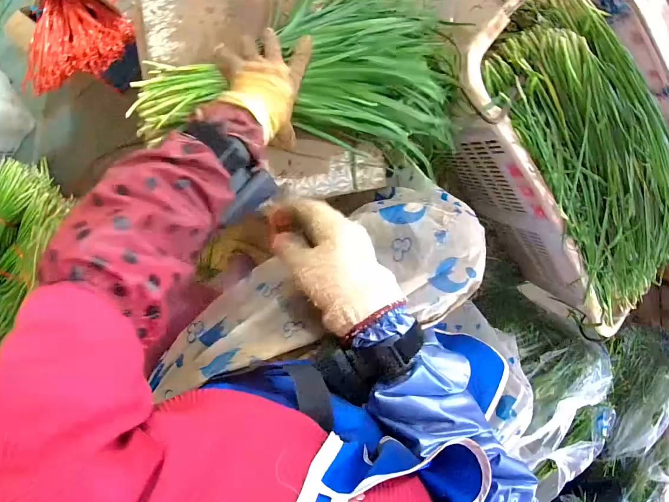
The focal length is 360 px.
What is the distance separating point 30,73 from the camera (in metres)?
0.444

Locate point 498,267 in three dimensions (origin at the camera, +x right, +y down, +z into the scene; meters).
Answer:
(0.489, 0.044, 0.991)

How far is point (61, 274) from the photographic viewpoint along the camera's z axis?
7.08 inches

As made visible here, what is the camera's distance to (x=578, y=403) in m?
0.539

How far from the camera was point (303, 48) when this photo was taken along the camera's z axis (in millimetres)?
398

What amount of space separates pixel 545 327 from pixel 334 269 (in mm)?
755

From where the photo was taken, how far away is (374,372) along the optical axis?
307 millimetres

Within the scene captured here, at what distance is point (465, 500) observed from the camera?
0.194 metres

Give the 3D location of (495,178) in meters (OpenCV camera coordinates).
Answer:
(0.328, -0.143, 0.666)

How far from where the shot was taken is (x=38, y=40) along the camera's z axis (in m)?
0.408

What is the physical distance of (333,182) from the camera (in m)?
0.532

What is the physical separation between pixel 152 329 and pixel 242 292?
0.655 ft

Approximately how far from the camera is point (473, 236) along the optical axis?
15.60 inches

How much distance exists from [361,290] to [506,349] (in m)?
0.464

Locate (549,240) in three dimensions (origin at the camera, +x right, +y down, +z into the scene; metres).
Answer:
(0.435, -0.025, 0.630)
